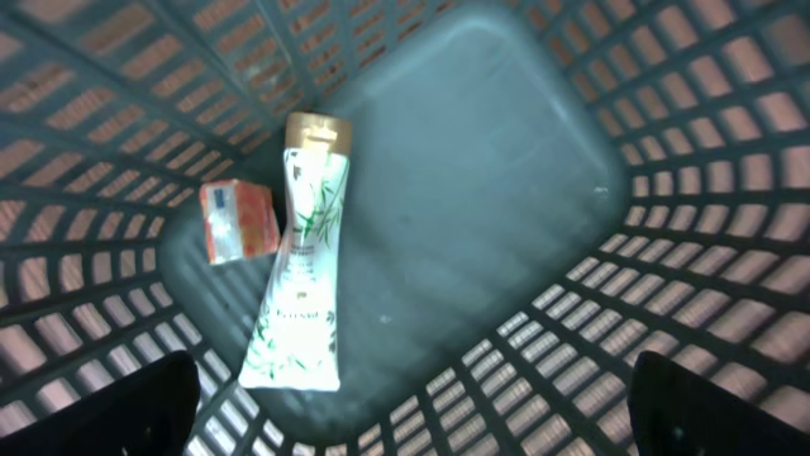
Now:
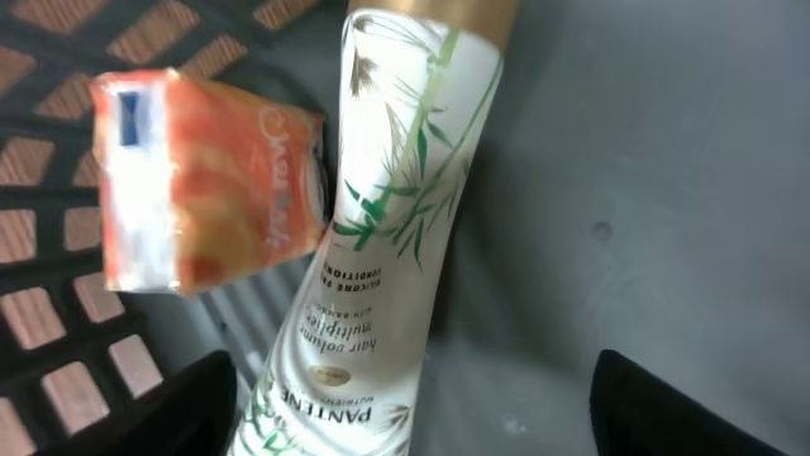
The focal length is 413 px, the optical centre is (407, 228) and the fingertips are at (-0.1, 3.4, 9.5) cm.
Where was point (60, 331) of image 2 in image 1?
[153, 309]
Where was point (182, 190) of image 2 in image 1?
[241, 222]
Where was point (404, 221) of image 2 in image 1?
[320, 225]
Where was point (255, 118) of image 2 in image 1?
[256, 192]
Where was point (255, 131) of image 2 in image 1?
[257, 197]
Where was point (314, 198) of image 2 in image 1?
[275, 224]
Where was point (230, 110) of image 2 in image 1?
[251, 190]
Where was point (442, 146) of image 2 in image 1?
[331, 195]
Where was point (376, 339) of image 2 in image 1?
[315, 277]
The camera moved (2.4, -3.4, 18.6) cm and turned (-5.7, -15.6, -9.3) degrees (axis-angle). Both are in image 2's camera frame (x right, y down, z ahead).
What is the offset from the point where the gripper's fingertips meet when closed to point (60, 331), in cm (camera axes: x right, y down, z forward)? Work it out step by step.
Match in image 1: (153, 309)
Lens distortion: small
With the camera's turn undone = (153, 309) rotated by (5.7, 15.6, 9.3) degrees = (285, 232)
Shift in x = 285 - 60 = 225 px
Pixels from centre = 285 - 407 = -122 px
Depth = (focal length * move right - pixels from centre * move ahead) / shift = (413 * 2.4 - (-122) * 18.6) / 225 = (991.2 - (-2269.2)) / 225 = 3260.4 / 225 = 14.5 cm
Right of the camera: about -12.4 cm
Down from the camera: about 3.7 cm
Offset = (right, down, depth) - fingertips = (-12.4, 3.7, 14.5) - (-0.1, 3.4, 9.5) = (-12.3, 0.3, 5.0) cm
Between the fingers? no
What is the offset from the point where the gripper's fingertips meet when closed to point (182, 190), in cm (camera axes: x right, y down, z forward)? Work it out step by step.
Match in image 1: (241, 222)
Lens distortion: small
With the camera's turn undone = (241, 222) rotated by (5.7, 15.6, 9.3) degrees = (366, 166)
Shift in x = 366 - 182 = 184 px
Pixels from centre = 366 - 407 = -41 px
Depth = (focal length * move right - pixels from centre * move ahead) / shift = (413 * 2.4 - (-41) * 18.6) / 184 = (991.2 - (-762.6)) / 184 = 1753.8 / 184 = 9.5 cm
Right of the camera = (x - centre x) * depth / focal length = (182 - 407) * 9.5 / 413 = -5.2 cm
Down from the camera = (y - centre y) * depth / focal length = (190 - 228) * 9.5 / 413 = -0.9 cm
Offset = (right, down, depth) - fingertips = (-5.2, -0.9, 9.5) - (-0.1, 3.4, 9.5) = (-5.1, -4.3, 0.0) cm
Between the fingers? no
